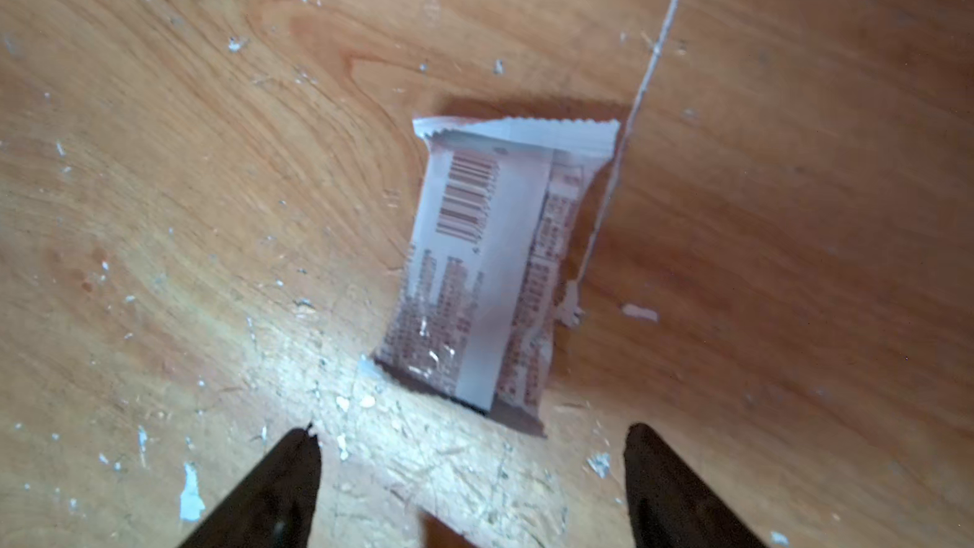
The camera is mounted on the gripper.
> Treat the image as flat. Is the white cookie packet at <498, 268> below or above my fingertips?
Above
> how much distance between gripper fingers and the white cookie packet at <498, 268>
Approx. 43 mm
